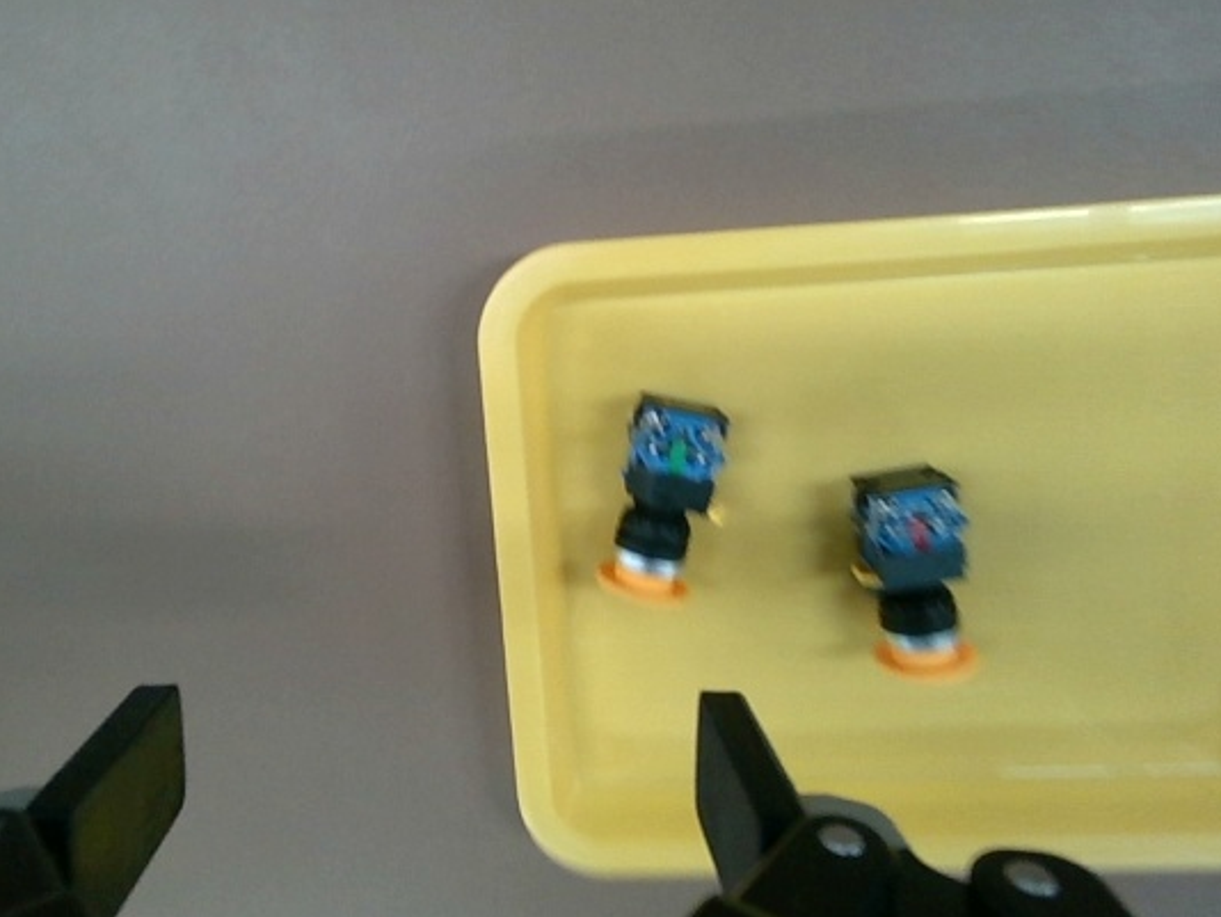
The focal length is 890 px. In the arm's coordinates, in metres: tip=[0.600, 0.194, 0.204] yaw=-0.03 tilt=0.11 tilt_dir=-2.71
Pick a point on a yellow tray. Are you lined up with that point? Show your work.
Yellow tray: pixel (1043, 353)
Spot straight below the gripper: (522, 471)
Offset right in the image ≈ 0.203 m
Offset up in the image ≈ 0.041 m
Image right, in the arm's axes = (cos(yaw), sin(yaw)) = (cos(-0.03), sin(-0.03)) = (1.000, -0.030)
Image up, in the arm's axes = (-sin(yaw), cos(yaw)) = (0.030, 1.000)
Move = offset right × image right + offset up × image up = 0.203 × (1.000, -0.030) + 0.041 × (0.030, 1.000) = (0.204, 0.035) m
New position = tip + move = (0.600, 0.194) + (0.204, 0.035) = (0.804, 0.229) m
Distance to move = √(0.204² + 0.035²) = 0.207 m
Lined up (within 0.02 m)? 0.207 ≥ 0.02, so no
